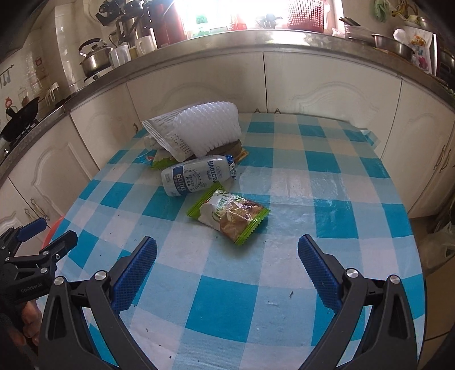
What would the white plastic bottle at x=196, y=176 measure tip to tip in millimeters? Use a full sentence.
Along its longest axis, the white plastic bottle at x=196, y=176 measures 96 millimetres.
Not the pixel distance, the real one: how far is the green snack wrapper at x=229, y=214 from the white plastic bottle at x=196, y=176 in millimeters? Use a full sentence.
Taking depth into account, the green snack wrapper at x=229, y=214 and the white plastic bottle at x=196, y=176 are 66 millimetres apart.
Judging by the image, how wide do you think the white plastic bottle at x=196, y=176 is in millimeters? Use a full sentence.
Edge to edge, the white plastic bottle at x=196, y=176 spans 40 millimetres.
